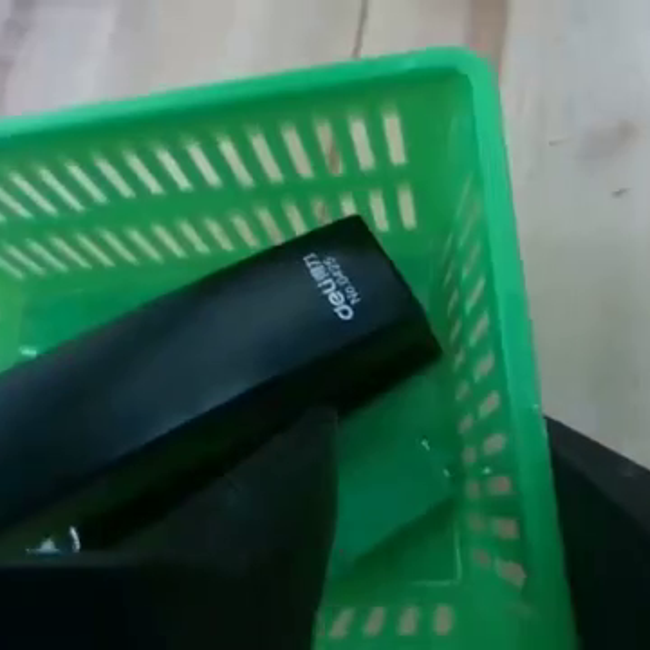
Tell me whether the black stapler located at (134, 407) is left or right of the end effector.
left

